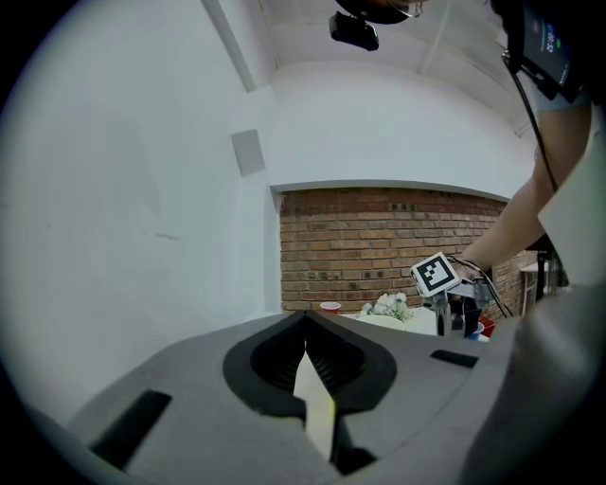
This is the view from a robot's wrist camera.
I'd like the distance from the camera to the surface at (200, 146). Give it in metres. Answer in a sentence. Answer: From the lens, the surface at (200, 146) is about 0.418 m away.
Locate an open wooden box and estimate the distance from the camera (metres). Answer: I can't spot any open wooden box.
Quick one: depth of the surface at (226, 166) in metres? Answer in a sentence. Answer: The surface at (226, 166) appears at a camera distance of 0.598 m.
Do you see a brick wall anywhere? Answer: Yes
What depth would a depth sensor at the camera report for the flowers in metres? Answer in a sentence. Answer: The distance between the camera and the flowers comes out to 0.442 m.
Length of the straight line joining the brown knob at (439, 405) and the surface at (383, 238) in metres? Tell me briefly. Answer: I can't find the brown knob in this picture.
